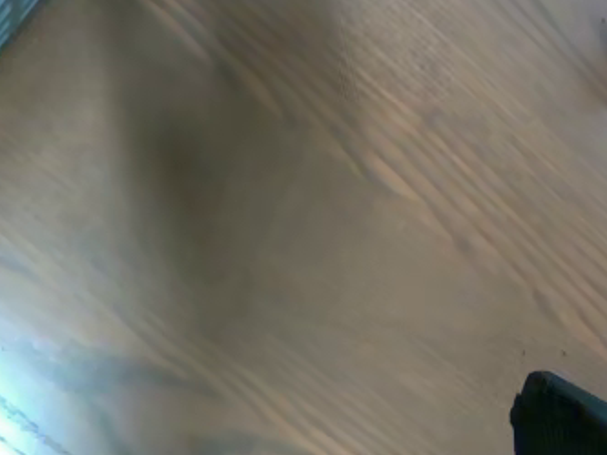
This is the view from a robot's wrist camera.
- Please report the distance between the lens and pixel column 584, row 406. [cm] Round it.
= 9
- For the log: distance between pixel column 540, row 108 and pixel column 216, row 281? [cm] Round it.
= 30
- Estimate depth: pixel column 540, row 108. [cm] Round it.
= 50
